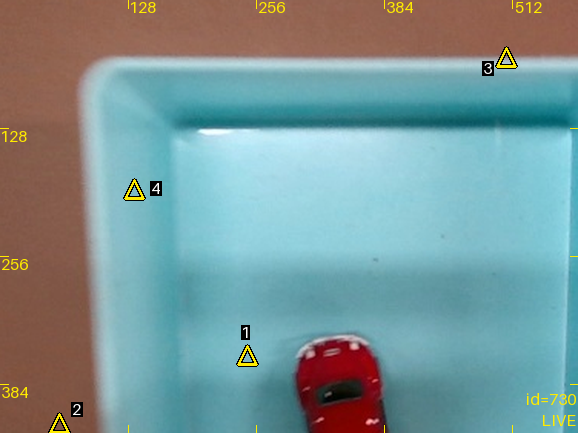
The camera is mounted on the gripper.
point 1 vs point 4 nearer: Point 4.
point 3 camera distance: 32.5 cm.
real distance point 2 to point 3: 32.2 cm.
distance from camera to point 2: 33.7 cm.
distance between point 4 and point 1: 11.7 cm.
